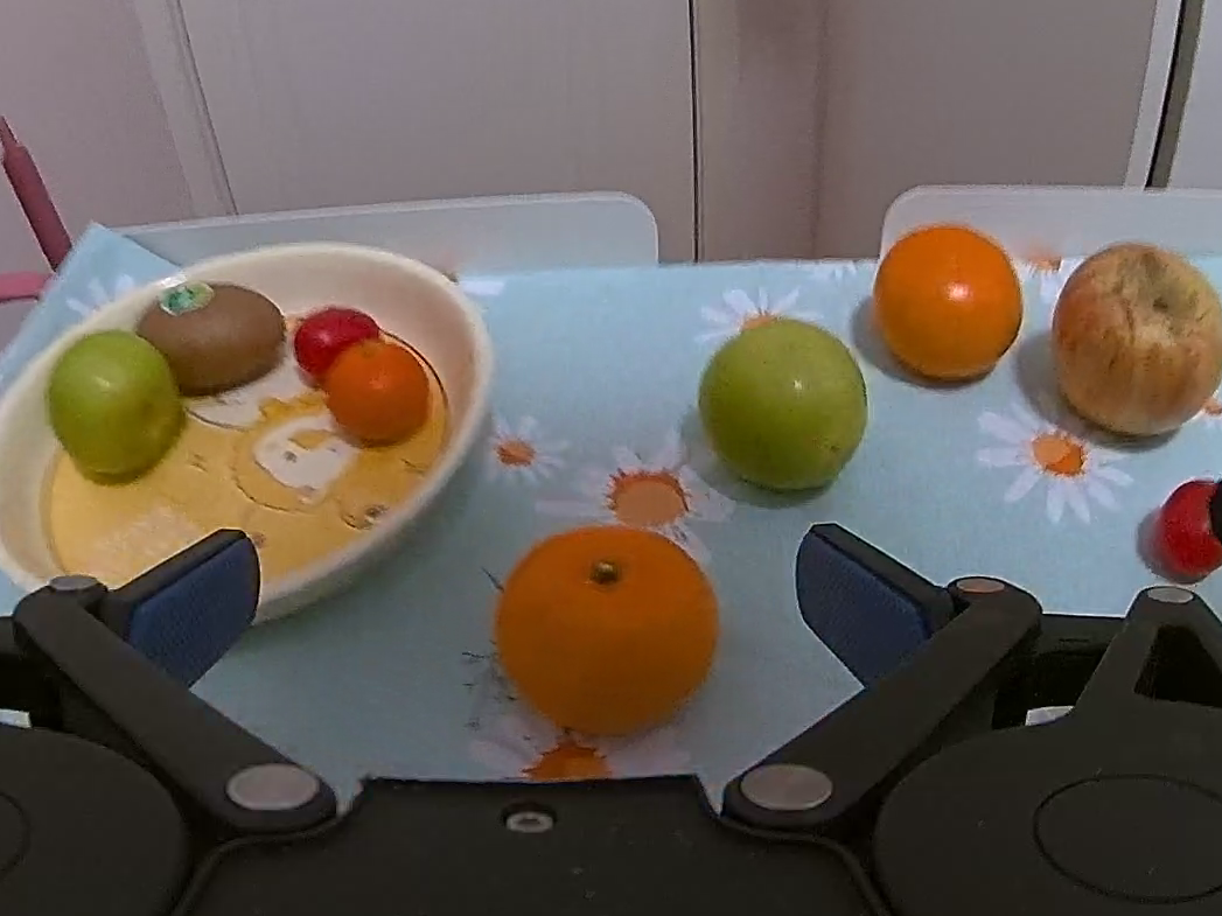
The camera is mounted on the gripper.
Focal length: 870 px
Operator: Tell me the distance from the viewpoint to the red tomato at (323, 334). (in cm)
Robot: 33.0 centimeters
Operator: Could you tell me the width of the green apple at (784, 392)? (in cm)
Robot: 5.4 centimeters
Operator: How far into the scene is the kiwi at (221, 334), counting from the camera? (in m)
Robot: 0.329 meters
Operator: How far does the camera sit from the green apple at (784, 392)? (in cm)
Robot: 25.8 centimeters
